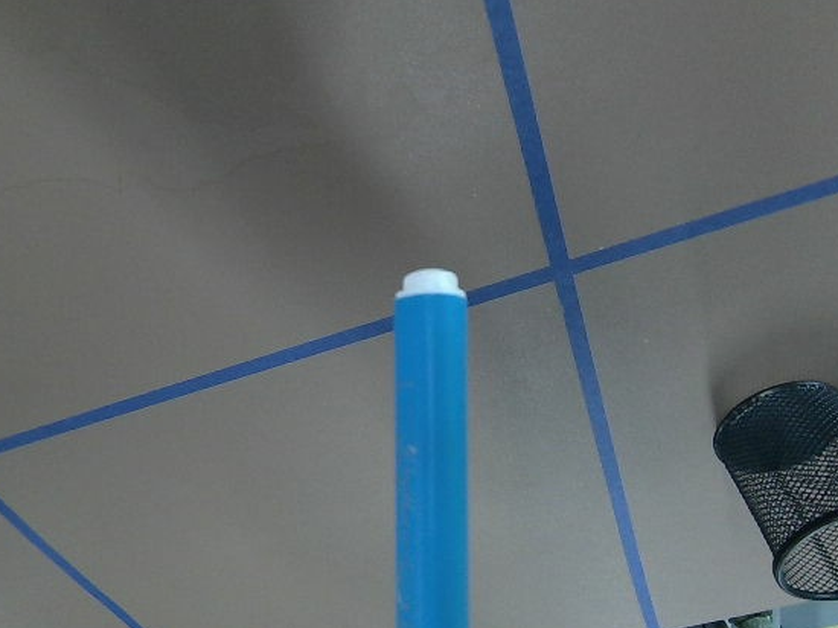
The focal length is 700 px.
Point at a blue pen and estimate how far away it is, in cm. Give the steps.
Location: (428, 310)
Edges: (397, 496), (467, 495)
Span in the image = √((467 - 397)² + (496 - 495)²) = 70 px
Actual span ≈ 1.3 cm
Depth = focal length × actual span / span in the image = 700 × 1.3 / 70 = 13.0 cm
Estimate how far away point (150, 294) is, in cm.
38.0
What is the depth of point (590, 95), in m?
0.316
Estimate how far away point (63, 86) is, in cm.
30.9
